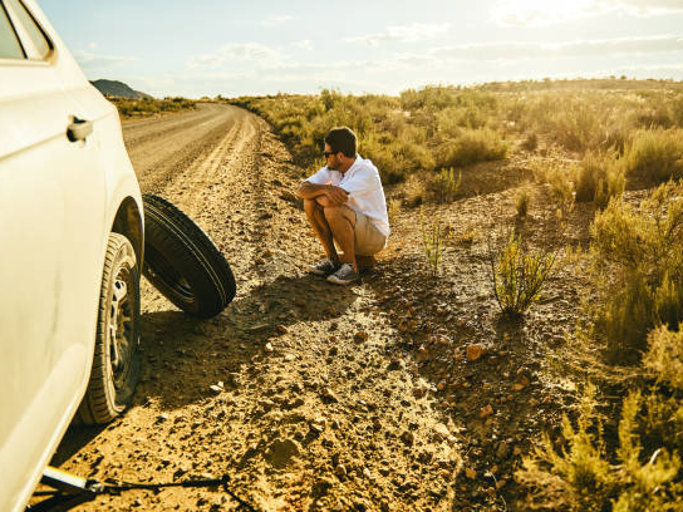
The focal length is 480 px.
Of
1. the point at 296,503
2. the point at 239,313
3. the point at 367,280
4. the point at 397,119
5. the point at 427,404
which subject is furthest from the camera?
the point at 397,119

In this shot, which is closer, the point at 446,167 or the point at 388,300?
the point at 388,300

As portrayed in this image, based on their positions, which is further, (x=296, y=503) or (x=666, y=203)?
(x=666, y=203)

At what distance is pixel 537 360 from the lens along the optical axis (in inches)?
121

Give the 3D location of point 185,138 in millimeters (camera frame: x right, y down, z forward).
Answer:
(-4755, -3570, 14407)

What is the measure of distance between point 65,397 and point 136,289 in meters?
1.09

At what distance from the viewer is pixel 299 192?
4.77 m

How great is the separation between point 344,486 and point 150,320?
6.63 feet

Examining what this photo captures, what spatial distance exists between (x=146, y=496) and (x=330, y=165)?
350cm

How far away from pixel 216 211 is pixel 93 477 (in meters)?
4.63

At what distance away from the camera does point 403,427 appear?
276cm

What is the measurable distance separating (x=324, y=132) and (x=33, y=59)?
450 inches

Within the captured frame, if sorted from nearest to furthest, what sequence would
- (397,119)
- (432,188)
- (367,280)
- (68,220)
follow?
(68,220) < (367,280) < (432,188) < (397,119)

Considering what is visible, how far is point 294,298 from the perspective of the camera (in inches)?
167

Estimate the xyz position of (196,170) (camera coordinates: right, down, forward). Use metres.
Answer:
(-2.82, -1.67, 9.22)

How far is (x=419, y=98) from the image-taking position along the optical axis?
21.0 meters

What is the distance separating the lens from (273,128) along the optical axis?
18.9 meters

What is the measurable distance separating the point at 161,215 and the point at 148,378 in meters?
1.04

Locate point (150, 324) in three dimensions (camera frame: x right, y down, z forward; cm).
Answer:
(-141, 50, 348)

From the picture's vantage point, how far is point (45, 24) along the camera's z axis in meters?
2.06

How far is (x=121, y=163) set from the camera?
2.31m

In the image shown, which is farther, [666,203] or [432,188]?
[432,188]

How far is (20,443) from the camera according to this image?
1233mm
